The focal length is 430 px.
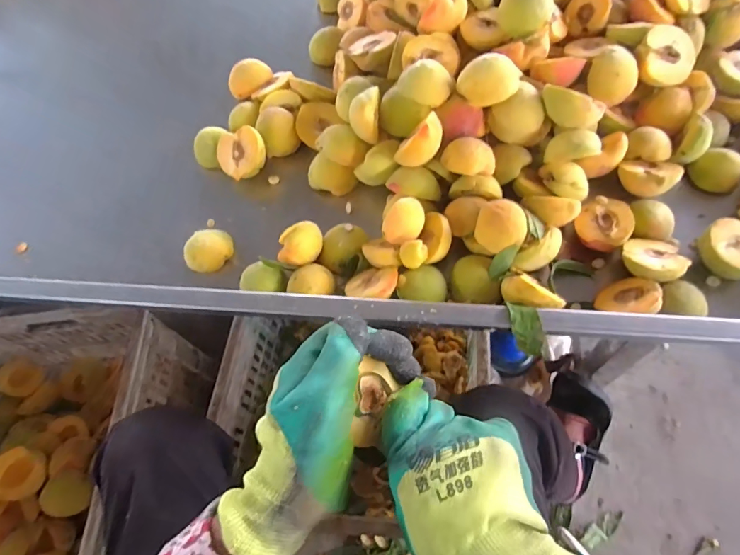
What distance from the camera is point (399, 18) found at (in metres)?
0.624

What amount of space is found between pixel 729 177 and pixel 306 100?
54.0 centimetres

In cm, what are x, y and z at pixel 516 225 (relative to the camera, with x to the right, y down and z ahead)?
(15.0, -5.3, 42.9)

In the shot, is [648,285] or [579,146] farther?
[579,146]

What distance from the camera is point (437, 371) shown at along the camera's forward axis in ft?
2.219

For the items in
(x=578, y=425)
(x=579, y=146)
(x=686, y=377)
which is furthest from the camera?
(x=686, y=377)

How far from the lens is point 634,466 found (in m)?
0.724

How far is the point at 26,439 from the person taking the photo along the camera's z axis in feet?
2.380

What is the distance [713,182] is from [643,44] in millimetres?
186

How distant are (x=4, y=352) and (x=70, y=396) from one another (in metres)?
0.132

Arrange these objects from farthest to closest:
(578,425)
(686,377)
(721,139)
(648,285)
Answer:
1. (686,377)
2. (578,425)
3. (721,139)
4. (648,285)

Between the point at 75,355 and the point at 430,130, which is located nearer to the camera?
the point at 430,130

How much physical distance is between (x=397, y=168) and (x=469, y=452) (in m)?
0.358

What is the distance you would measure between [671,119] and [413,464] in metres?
0.527

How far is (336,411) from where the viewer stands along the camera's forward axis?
243 millimetres

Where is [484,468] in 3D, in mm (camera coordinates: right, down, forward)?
(65, 107, 239)

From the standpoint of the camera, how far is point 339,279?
0.505m

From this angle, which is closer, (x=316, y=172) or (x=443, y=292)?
(x=443, y=292)

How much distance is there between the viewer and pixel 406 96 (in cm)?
50.6

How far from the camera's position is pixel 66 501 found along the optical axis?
26.73 inches

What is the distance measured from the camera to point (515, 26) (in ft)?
1.735

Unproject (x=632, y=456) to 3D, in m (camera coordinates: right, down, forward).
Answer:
(0.464, 0.317, 0.731)

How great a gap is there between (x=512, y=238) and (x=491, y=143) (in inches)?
6.04
